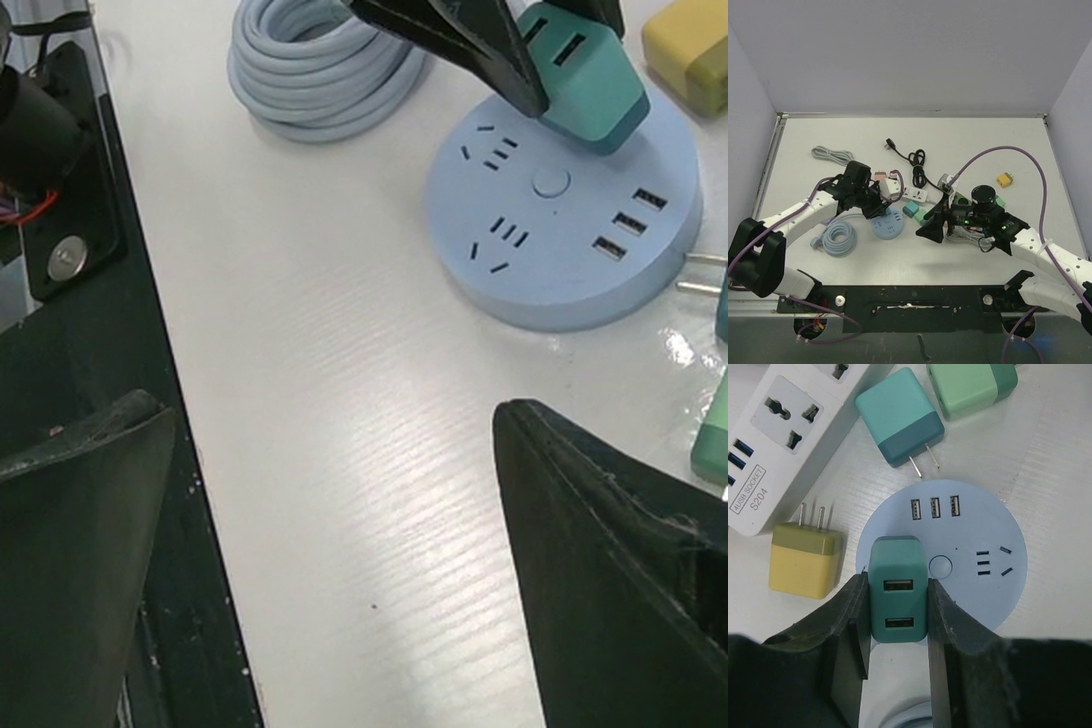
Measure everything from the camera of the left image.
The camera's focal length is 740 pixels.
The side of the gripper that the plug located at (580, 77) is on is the right.
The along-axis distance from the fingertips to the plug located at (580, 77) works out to 131 mm.
